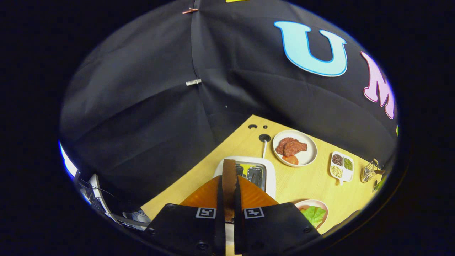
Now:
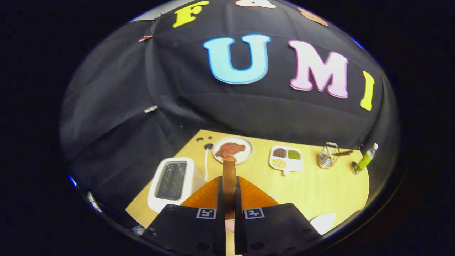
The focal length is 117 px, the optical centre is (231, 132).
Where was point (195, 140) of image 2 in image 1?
[246, 127]
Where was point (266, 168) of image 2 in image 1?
[325, 174]
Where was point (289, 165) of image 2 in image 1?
[344, 174]
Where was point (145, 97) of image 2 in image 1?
[188, 68]
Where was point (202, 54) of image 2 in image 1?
[272, 32]
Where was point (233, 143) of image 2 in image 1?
[294, 139]
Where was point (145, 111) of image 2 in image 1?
[187, 83]
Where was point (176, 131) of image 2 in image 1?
[219, 111]
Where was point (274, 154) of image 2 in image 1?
[333, 160]
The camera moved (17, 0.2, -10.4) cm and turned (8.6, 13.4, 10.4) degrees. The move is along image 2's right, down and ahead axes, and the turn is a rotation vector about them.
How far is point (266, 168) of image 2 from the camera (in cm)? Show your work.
In image 1: (325, 174)
Lens distortion: too large to triangulate
Depth by eye ≈ 47.2 cm
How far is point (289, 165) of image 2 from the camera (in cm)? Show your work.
In image 1: (344, 174)
Lens distortion: too large to triangulate
Depth by eye ≈ 44.7 cm
